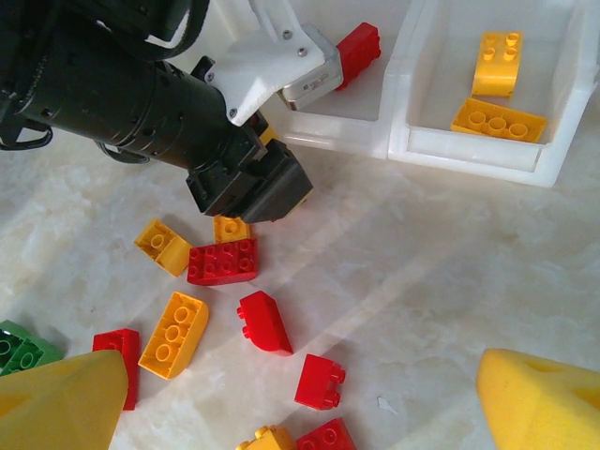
Would a small move of the gripper to the camera's left take it farther from the red brick seen at <361, 42>?
Answer: yes
To decrease the gap between the loose legos and the red brick seen at <361, 42> by moving only the loose legos, do I sweep it left or right in the image?
Answer: right
